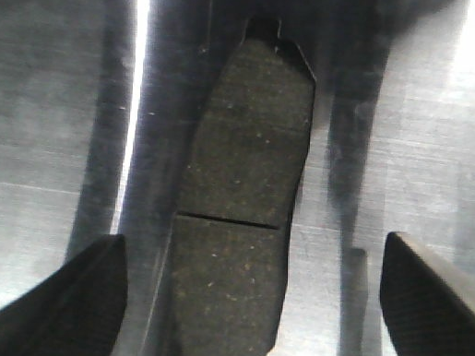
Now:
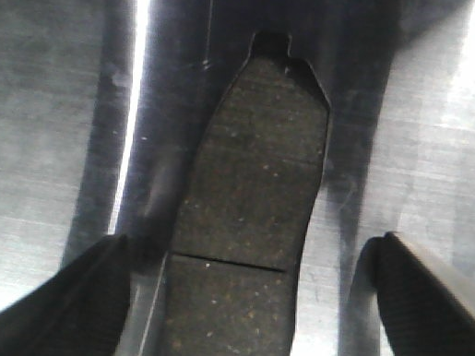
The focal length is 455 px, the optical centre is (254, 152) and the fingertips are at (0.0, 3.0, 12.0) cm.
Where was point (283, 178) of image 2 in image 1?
[274, 144]
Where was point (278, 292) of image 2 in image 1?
[270, 246]
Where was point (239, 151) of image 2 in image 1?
[235, 121]
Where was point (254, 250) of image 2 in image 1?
[249, 209]
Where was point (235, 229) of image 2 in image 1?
[232, 190]
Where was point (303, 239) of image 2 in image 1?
[293, 199]
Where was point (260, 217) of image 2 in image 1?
[254, 179]
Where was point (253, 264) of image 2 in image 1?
[249, 222]
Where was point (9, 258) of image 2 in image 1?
[29, 223]
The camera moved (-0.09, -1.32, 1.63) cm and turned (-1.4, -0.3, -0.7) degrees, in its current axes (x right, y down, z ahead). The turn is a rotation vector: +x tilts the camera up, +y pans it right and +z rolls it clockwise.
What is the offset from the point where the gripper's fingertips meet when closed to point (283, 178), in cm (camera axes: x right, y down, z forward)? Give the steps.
In image 1: (274, 144)
Lens distortion: small
Without the rotation = (274, 144) rotated by (1.4, 0.3, 0.7) degrees = (277, 133)
Disparity in y = 133 - 178 = -45 px
Pixels from centre = 133 - 152 = -19 px
Depth = (focal length · move down - pixels from centre · move ahead) / disparity = (455 · (-1.32) - (-19) · 1.63) / (-45) = (-600.6 - (-30.97)) / (-45) = -569.63 / (-45) = 12.7 cm
Right of the camera = (x - centre x) · depth / focal length = (283 - 254) · 12.7 / 455 = 0.8 cm
Down from the camera = (y - centre y) · depth / focal length = (178 - 152) · 12.7 / 455 = 0.7 cm
Offset = (right, down, depth) - fingertips = (0.8, 0.7, 12.7) - (0.0, 3.0, 12.0) = (0.8, -2.3, 0.7) cm
Is that point where the fingertips would close? no
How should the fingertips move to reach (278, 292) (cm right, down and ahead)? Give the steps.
In image 1: (270, 246)
Lens distortion: small
Without the rotation = (270, 246) rotated by (1.4, 0.3, 0.7) degrees = (271, 235)
Disparity in y = 235 - 292 = -57 px
Pixels from centre = 235 - 152 = 83 px
Depth = (focal length · move down - pixels from centre · move ahead) / disparity = (455 · (-1.32) - 83 · 1.63) / (-57) = (-600.6 - 135.29) / (-57) = -735.89 / (-57) = 12.9 cm
Right of the camera = (x - centre x) · depth / focal length = (278 - 254) · 12.9 / 455 = 0.7 cm
Down from the camera = (y - centre y) · depth / focal length = (292 - 152) · 12.9 / 455 = 4.0 cm
Offset = (right, down, depth) - fingertips = (0.7, 4.0, 12.9) - (0.0, 3.0, 12.0) = (0.7, 1.0, 0.9) cm
Is that point where the fingertips would close? maybe
